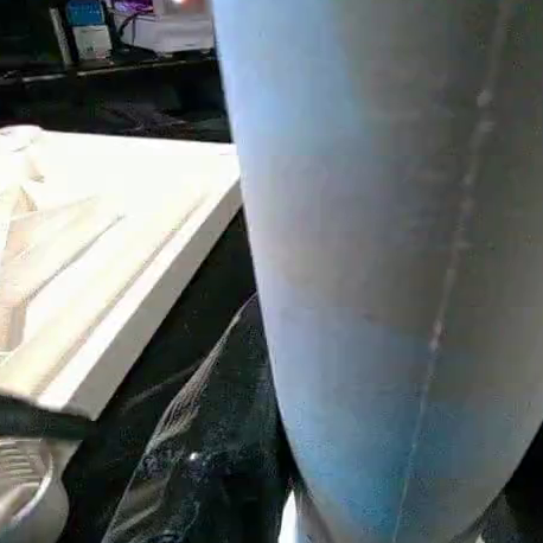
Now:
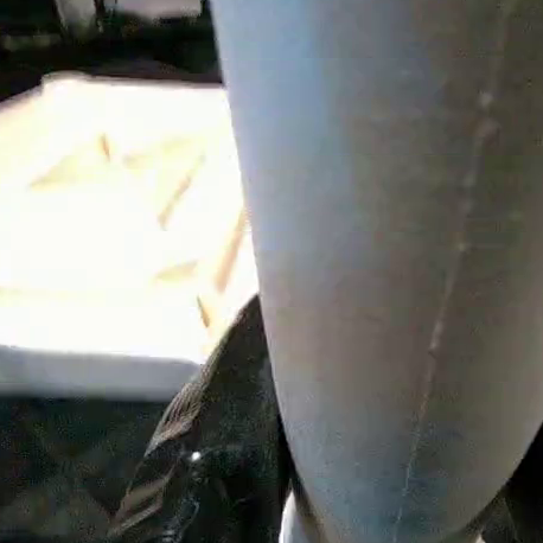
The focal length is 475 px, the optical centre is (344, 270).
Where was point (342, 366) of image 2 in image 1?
moved
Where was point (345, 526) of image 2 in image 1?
moved
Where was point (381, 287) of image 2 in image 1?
moved
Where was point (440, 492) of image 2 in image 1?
on the gripper
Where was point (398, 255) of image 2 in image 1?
moved
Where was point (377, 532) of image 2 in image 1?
moved
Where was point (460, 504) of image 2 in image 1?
on the gripper
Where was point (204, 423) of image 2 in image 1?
on the gripper
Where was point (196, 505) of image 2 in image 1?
on the gripper
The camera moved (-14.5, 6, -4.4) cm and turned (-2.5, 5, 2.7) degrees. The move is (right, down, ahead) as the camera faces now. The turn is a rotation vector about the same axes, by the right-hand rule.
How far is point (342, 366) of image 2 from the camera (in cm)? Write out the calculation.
Same point in image 1: it moved, so can't triangulate
Depth ≈ 5.7 cm
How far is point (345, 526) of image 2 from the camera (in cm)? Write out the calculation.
Same point in image 1: it moved, so can't triangulate
Depth ≈ 7.7 cm
